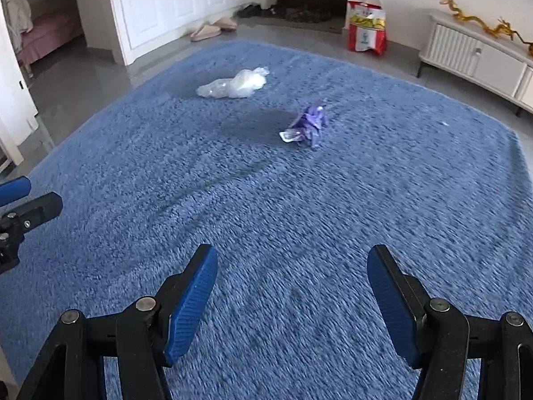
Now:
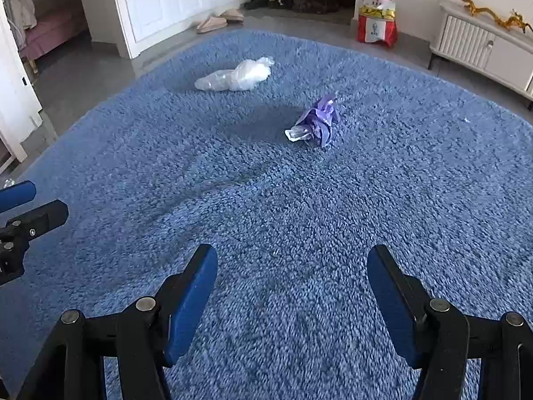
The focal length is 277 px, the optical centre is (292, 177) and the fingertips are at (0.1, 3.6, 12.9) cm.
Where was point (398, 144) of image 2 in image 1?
[380, 145]
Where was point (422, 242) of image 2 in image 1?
[400, 228]
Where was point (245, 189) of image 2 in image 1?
[244, 183]
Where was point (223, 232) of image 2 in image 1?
[226, 220]
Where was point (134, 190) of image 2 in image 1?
[144, 185]
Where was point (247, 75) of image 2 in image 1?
[245, 84]
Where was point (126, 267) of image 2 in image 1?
[138, 252]
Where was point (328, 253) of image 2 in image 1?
[318, 237]
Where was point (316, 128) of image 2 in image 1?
[307, 130]
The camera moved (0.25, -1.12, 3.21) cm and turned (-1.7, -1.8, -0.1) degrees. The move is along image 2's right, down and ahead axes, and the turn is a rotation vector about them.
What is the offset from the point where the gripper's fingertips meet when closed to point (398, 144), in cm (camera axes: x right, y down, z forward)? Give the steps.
Same point in image 1: (380, 145)
Lens distortion: small
Without the rotation = (380, 145) rotated by (1.7, 1.8, 0.1) degrees = (390, 136)
Disparity in x = 390 − 398 = -8 px, too small to triangulate
Depth ≈ 25.5 cm
Right of the camera ≈ 10.3 cm
Down from the camera ≈ -3.2 cm
Offset = (right, down, depth) − fingertips = (10.3, -3.2, 25.5) − (0.1, 3.6, 12.9) = (10.2, -6.8, 12.6) cm
Between the fingers? no
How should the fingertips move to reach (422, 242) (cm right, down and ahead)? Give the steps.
Same point in image 1: (400, 228)
Lens distortion: too large to triangulate
Depth ≈ 18.6 cm
Right of the camera ≈ 9.6 cm
Down from the camera ≈ 4.9 cm
Offset = (right, down, depth) − fingertips = (9.6, 4.9, 18.6) − (0.1, 3.6, 12.9) = (9.5, 1.3, 5.7) cm
Between the fingers? no
